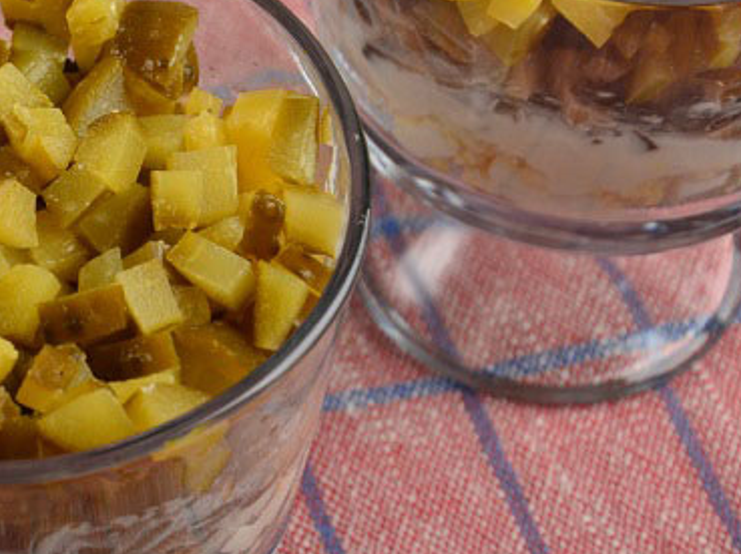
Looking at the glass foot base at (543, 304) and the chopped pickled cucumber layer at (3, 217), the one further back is the glass foot base.
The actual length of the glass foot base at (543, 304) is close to 6 cm.
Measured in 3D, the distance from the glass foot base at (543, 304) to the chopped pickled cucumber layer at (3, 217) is 15 cm.
